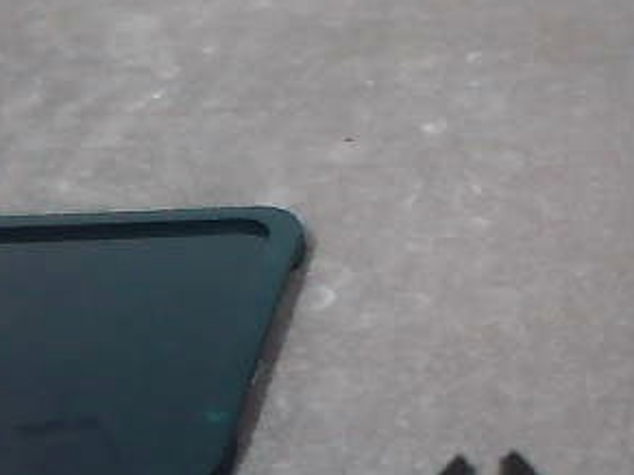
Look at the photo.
By my estimate, the dark flat tray located at (7,373) is thirty-five centimetres from the camera.
The estimated depth of the surface at (406,208) from the camera is forty centimetres.
The distance from the surface at (38,375) to the dark flat tray located at (7,373) is one centimetre.
The camera depth at the surface at (626,303) is thirty-three centimetres.
Measured from the camera, the surface at (299,288) is thirty-seven centimetres away.
The photo places the surface at (3,188) at a depth of forty-seven centimetres.
Between the surface at (399,35) and the surface at (532,96), the one more in the foreground is the surface at (532,96).
The photo places the surface at (38,375) at a depth of thirty-four centimetres.
